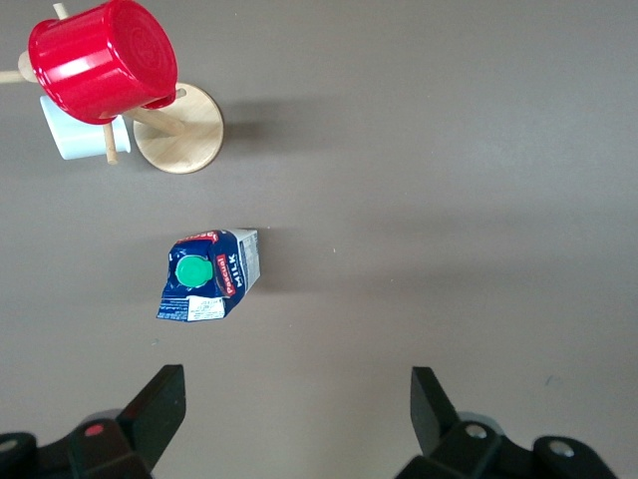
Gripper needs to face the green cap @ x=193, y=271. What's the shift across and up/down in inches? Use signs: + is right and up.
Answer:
(-4.7, 0.6)
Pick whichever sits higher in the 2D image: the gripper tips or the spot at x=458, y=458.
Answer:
the gripper tips
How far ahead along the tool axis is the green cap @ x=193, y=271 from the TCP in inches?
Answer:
8.8
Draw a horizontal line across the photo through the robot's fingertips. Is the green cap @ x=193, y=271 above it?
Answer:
yes
